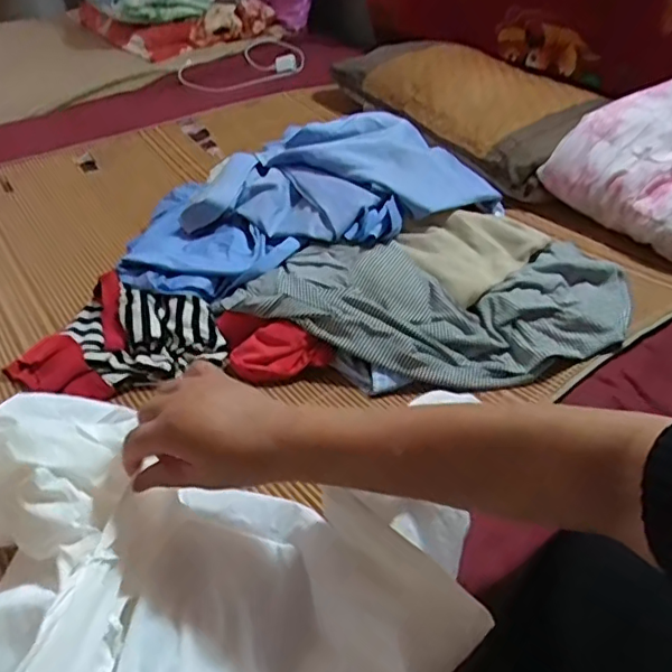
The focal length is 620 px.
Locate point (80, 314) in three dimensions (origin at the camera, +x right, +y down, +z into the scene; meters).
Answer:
(-0.305, -0.026, 0.743)

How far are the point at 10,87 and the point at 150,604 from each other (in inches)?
75.44

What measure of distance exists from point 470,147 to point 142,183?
1.845 ft

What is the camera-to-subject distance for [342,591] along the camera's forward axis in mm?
438

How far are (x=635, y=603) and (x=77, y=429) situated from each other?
0.504m

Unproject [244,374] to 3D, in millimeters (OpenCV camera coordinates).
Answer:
(-97, 41, 666)

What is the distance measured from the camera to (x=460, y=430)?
15.06 inches

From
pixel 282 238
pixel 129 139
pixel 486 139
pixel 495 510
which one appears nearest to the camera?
pixel 495 510

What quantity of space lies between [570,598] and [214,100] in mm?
1262

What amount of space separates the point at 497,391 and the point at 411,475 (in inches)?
10.85

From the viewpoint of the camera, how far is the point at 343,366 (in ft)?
2.233

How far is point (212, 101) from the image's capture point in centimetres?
143.2

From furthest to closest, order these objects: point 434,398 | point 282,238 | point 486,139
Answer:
1. point 486,139
2. point 282,238
3. point 434,398

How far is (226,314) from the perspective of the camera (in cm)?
70.7

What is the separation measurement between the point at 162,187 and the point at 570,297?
69.9cm

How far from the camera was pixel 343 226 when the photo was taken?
78.3 centimetres

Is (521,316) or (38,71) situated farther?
(38,71)

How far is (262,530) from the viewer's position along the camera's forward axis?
0.496 m

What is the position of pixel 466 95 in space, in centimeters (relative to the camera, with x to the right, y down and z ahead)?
(23.5, -43.2, 112.2)

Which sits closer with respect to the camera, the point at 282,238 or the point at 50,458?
the point at 50,458

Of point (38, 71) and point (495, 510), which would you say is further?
point (38, 71)

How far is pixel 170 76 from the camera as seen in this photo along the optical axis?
1.493 meters

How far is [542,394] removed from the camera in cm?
63.5
